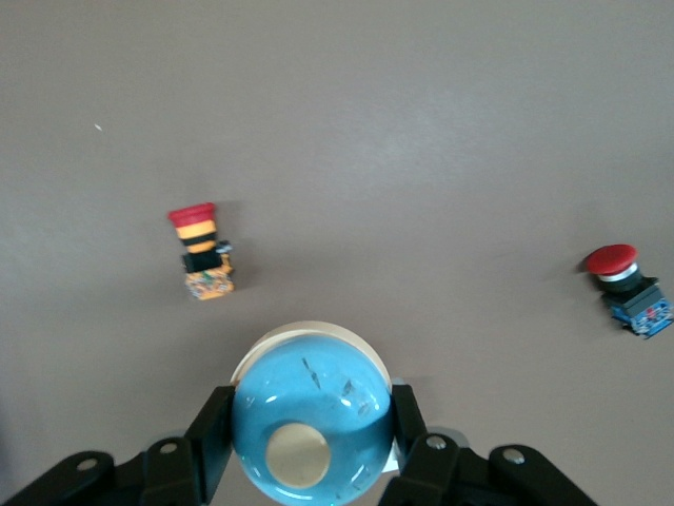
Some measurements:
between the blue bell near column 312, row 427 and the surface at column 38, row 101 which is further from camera surface at column 38, row 101
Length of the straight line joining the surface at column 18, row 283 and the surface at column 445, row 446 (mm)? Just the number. 400
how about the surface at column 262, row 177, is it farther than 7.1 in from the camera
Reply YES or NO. YES
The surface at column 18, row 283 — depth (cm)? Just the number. 35.8
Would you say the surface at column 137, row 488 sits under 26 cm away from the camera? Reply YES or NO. YES
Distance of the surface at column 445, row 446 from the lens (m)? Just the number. 0.111
